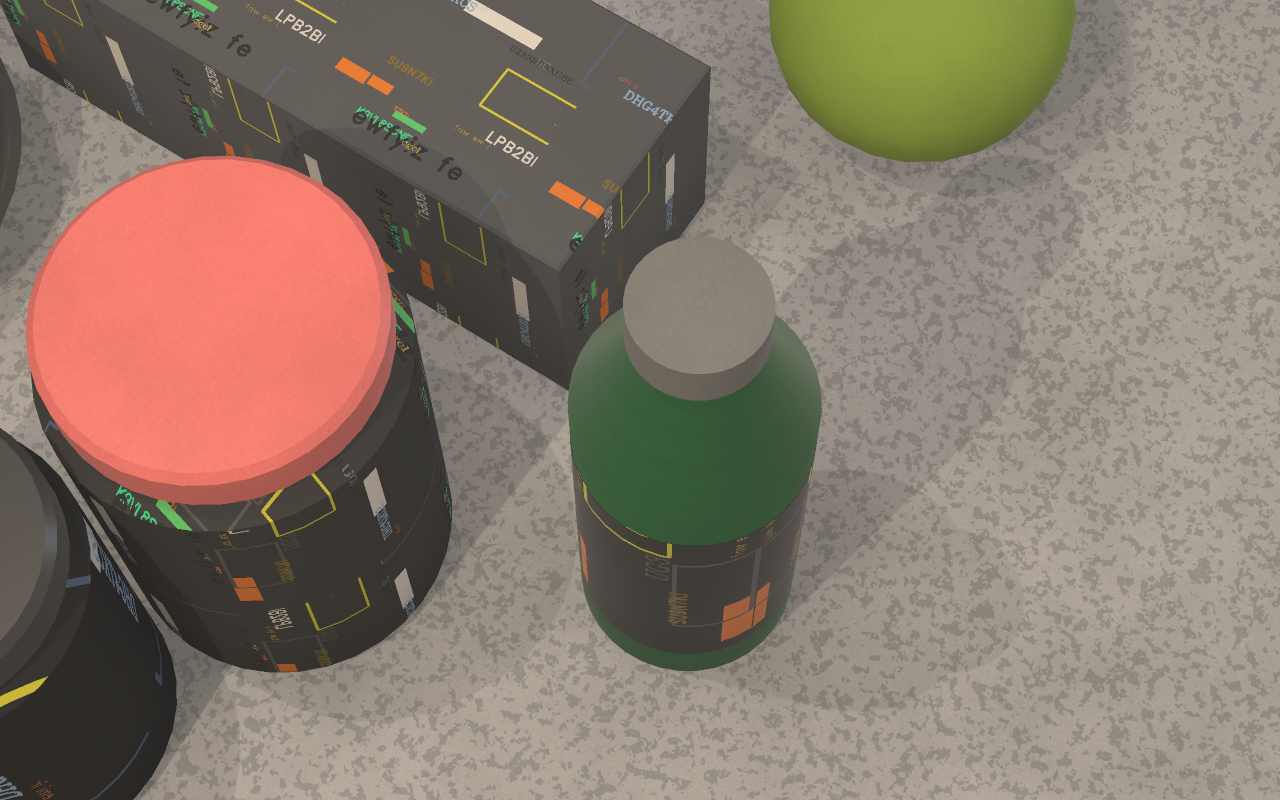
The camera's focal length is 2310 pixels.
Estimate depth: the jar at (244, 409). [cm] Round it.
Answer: 48 cm
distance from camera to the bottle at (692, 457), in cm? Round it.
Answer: 48 cm
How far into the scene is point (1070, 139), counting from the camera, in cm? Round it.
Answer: 65 cm
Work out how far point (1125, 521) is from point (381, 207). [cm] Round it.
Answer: 21 cm
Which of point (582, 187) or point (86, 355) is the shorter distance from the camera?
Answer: point (86, 355)
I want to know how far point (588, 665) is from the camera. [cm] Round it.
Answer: 59 cm
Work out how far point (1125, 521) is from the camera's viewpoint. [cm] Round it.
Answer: 60 cm
